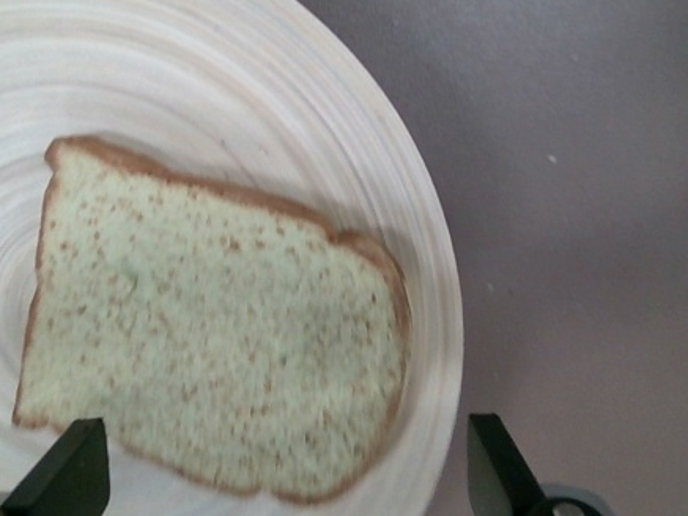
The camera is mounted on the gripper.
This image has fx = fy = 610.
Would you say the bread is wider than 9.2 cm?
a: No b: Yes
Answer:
b: Yes
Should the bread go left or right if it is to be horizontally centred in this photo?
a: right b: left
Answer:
a: right
